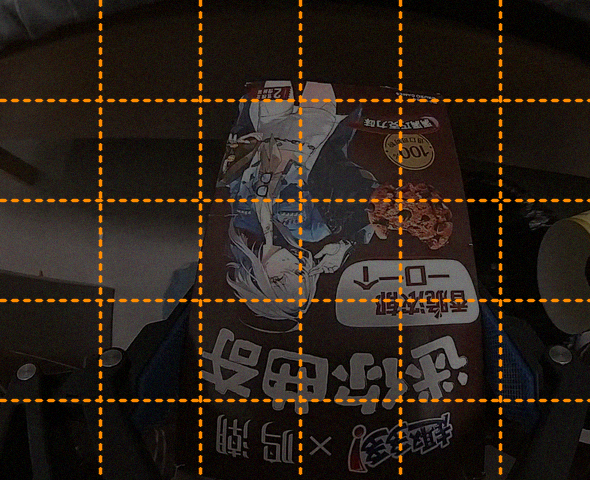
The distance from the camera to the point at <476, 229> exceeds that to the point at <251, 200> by 211 millimeters.
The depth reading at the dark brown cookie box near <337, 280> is 94 millimeters.
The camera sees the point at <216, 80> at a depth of 207 millimeters.
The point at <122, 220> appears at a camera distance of 583 millimeters.
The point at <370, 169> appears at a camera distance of 107 millimeters.
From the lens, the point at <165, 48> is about 174 millimeters away.
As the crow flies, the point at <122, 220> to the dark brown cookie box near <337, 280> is 597 millimeters.
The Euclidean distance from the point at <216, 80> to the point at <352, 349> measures 195 millimeters.
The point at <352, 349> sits 86 millimeters from the camera.
